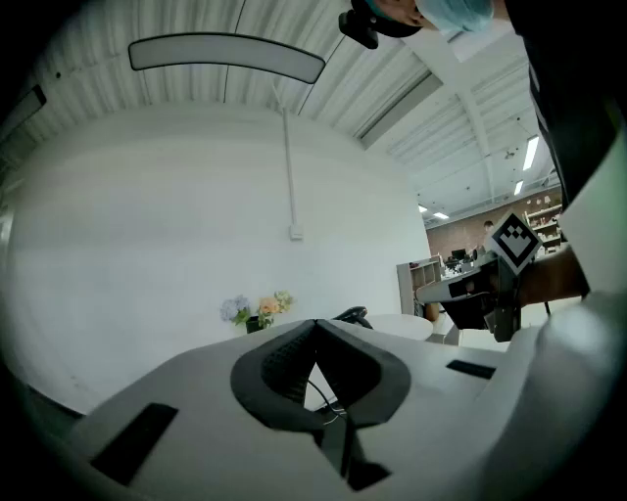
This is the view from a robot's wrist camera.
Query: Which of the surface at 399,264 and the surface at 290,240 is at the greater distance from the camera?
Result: The surface at 399,264
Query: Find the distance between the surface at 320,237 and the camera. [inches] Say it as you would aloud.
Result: Forty-one inches
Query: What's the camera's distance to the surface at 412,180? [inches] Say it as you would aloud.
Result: One hundred three inches
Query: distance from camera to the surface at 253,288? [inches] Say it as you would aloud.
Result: Thirty-one inches
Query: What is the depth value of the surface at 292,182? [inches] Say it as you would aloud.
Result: Forty-one inches
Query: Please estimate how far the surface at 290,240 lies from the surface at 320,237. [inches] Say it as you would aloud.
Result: Nine inches
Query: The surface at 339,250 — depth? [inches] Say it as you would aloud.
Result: Forty-three inches
